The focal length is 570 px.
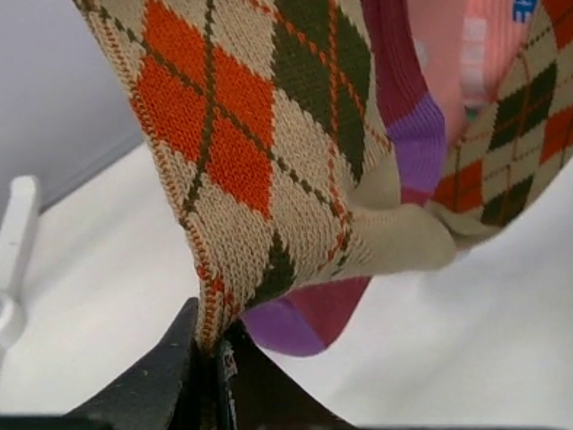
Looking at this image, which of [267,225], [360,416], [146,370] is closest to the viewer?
[146,370]

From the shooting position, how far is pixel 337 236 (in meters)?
0.13

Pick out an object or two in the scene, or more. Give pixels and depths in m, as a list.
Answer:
- diamond-pattern sock (238, 126): 0.119 m

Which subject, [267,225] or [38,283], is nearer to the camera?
[267,225]

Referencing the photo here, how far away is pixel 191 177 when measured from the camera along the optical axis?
107 mm

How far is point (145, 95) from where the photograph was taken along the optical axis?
0.352 ft

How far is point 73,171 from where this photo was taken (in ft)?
2.29

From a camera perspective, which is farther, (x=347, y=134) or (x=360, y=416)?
(x=360, y=416)

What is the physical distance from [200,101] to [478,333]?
42.9 centimetres

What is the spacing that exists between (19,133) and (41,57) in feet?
0.30

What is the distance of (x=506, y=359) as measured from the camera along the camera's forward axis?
47.0cm

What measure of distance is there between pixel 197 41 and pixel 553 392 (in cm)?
43.2

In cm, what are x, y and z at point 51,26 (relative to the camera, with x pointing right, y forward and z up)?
(-25.3, 59.6, 20.3)

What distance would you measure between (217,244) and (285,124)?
3.5 cm

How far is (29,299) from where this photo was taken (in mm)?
535

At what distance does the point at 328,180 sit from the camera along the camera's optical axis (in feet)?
0.43

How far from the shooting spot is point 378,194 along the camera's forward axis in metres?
0.16

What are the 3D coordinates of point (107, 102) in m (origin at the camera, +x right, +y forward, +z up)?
(-0.223, 0.696, 0.140)
